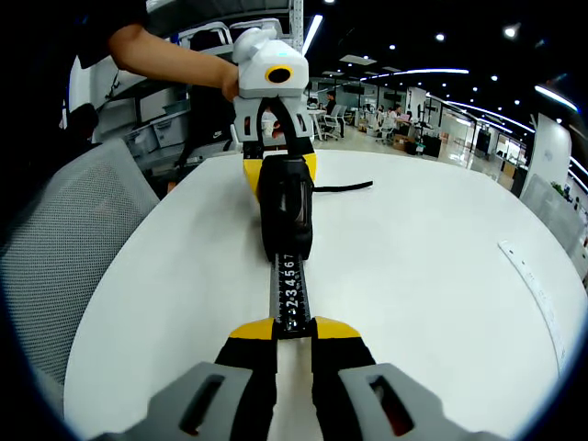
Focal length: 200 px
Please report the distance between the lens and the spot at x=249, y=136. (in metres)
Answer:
approximately 0.192 metres
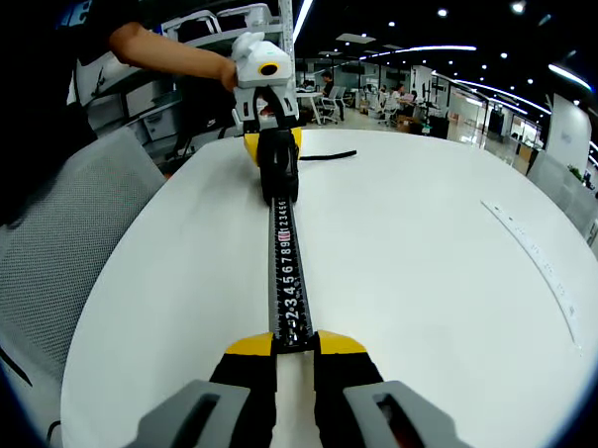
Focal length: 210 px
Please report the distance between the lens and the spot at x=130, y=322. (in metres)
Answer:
approximately 0.125 metres
